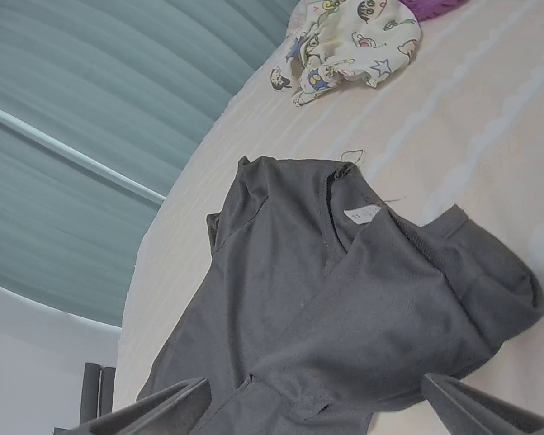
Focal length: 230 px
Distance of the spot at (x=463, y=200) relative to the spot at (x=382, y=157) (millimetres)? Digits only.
91

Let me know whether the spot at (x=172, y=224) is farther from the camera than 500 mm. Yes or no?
yes

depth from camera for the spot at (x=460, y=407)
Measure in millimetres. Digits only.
42

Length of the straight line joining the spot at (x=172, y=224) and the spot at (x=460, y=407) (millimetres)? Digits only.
860

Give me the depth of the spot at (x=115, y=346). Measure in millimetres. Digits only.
1958

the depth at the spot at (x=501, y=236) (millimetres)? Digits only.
96

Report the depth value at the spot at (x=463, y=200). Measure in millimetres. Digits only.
125

